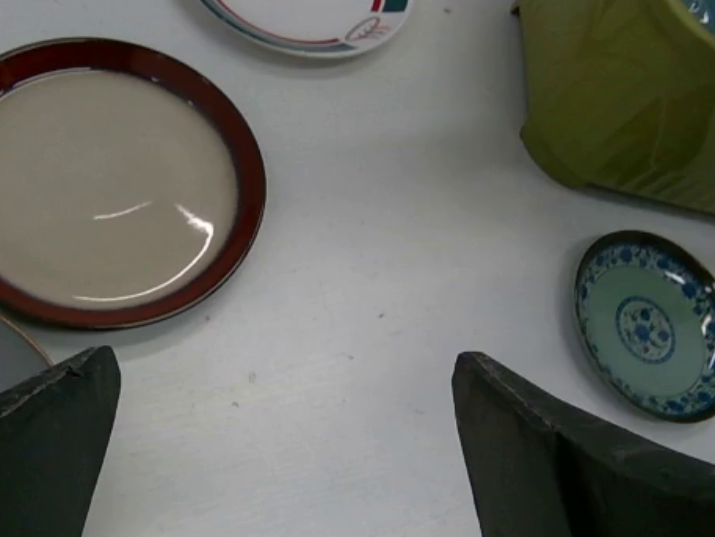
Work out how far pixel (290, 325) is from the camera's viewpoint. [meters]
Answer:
about 0.39 meters
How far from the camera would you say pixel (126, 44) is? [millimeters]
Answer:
about 403 millimeters
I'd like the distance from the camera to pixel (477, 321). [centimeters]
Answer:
about 44 centimeters
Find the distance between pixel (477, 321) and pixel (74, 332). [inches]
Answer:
about 10 inches
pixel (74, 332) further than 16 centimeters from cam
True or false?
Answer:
true
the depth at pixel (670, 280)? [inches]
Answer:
about 20 inches
